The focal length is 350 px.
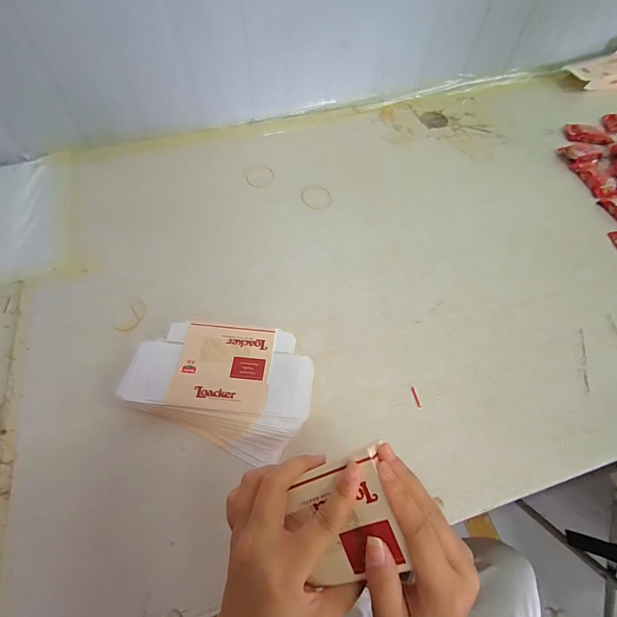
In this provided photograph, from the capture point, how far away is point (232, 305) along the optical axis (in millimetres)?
444

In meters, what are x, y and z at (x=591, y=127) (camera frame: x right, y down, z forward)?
(0.526, -0.336, 0.642)

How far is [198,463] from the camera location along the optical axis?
35.6 centimetres

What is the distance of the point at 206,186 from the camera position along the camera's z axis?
1.852ft

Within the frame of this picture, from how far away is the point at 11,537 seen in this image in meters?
0.32

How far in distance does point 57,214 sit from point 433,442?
1.999ft

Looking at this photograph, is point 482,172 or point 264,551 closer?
point 264,551

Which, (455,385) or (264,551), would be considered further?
(455,385)

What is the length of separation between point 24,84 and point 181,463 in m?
0.60

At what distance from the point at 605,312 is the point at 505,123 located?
0.42 meters

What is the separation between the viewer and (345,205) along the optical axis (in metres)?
0.55

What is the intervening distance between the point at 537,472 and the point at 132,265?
552mm

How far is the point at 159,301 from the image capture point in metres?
0.46

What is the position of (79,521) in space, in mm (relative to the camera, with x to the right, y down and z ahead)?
(-221, 206, 334)

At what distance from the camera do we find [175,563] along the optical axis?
320 millimetres

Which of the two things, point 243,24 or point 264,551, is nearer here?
point 264,551

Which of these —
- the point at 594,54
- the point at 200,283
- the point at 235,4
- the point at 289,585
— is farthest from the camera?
the point at 594,54

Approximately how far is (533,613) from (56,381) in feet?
2.33

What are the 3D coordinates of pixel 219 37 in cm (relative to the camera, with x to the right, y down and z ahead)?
(-14.1, -42.9, 54.7)

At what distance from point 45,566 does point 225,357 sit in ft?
0.80

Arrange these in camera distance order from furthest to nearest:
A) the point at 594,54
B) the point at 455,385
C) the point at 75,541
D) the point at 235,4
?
the point at 594,54, the point at 235,4, the point at 455,385, the point at 75,541

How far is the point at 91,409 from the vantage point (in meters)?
0.38

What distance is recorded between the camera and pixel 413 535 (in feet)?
0.66
